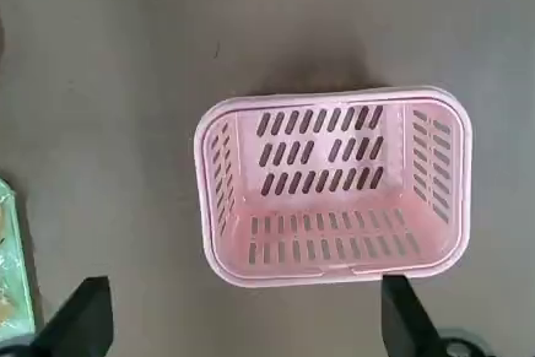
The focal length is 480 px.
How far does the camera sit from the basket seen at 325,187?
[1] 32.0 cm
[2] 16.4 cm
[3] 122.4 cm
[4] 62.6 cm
[4] 62.6 cm
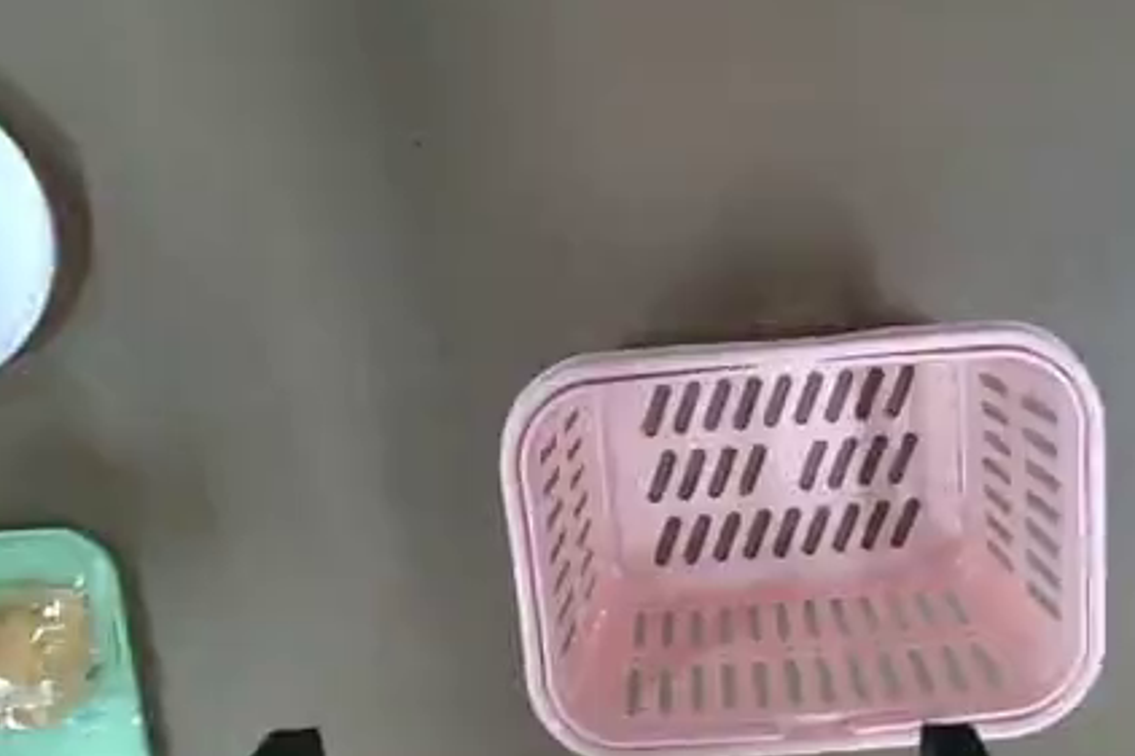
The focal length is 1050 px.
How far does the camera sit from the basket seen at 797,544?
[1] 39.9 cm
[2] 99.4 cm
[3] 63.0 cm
[3] 63.0 cm
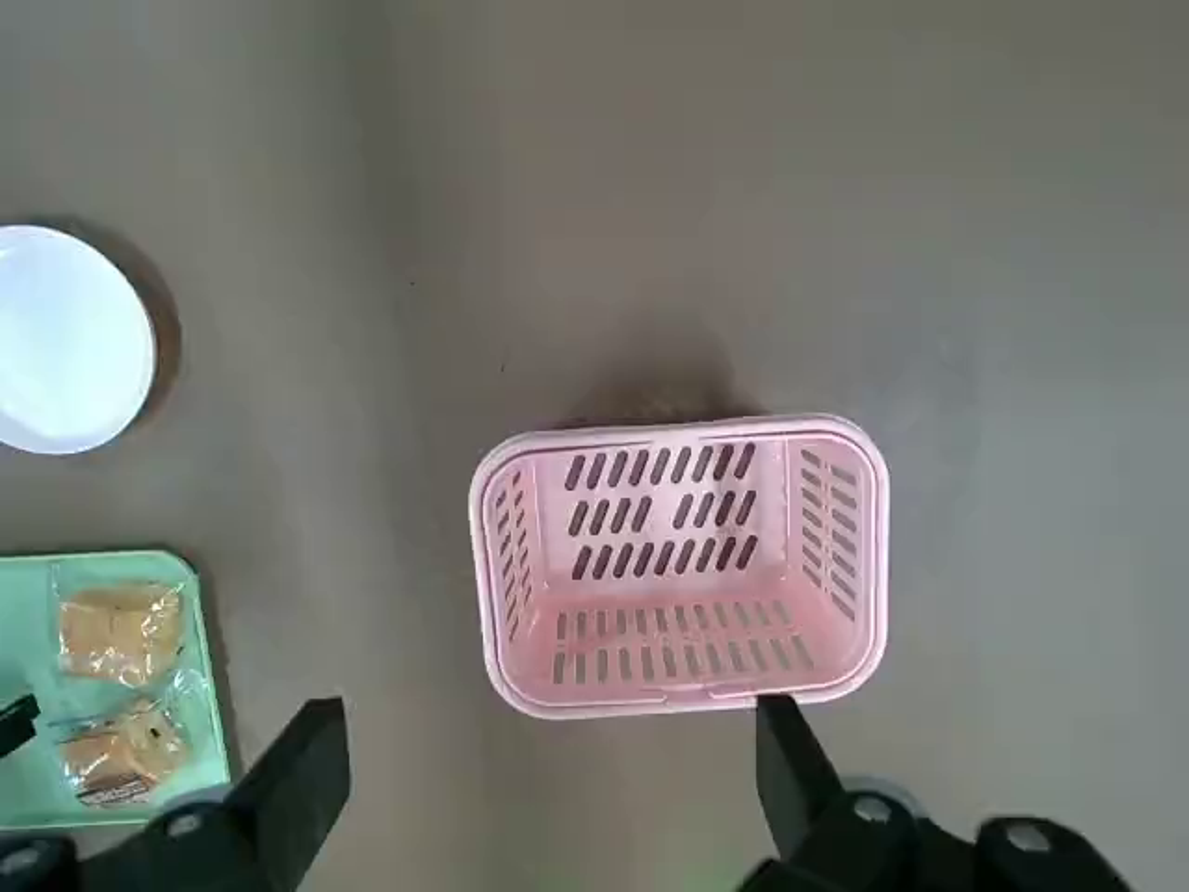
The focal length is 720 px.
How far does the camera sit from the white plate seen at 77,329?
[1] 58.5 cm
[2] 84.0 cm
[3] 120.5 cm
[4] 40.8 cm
[1] 58.5 cm
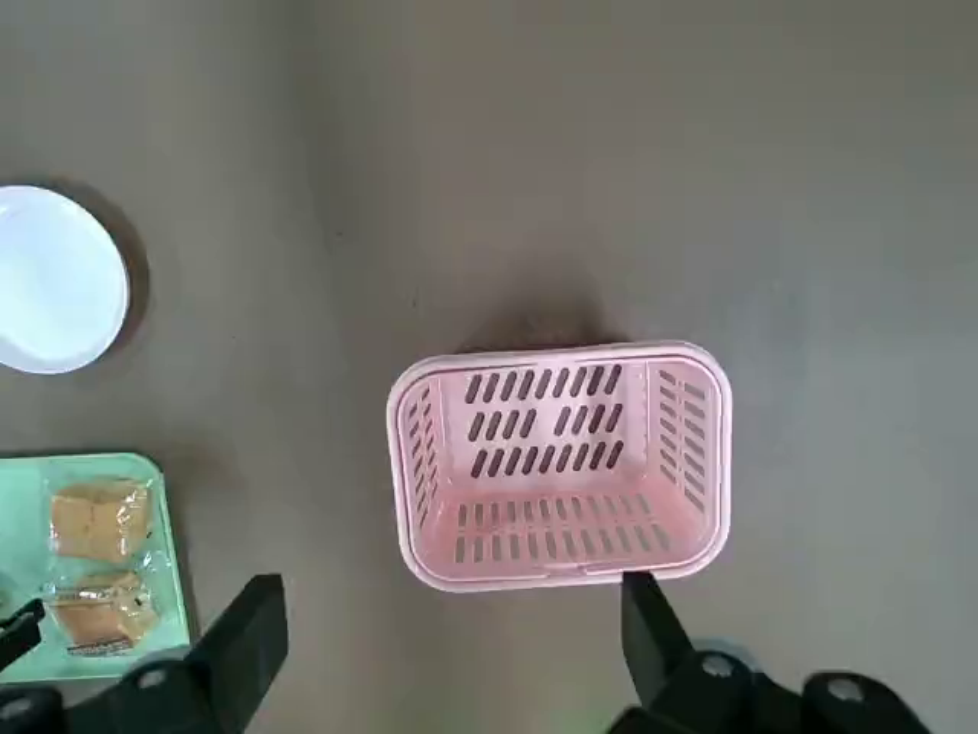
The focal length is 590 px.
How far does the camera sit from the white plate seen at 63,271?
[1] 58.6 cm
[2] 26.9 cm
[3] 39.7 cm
[1] 58.6 cm
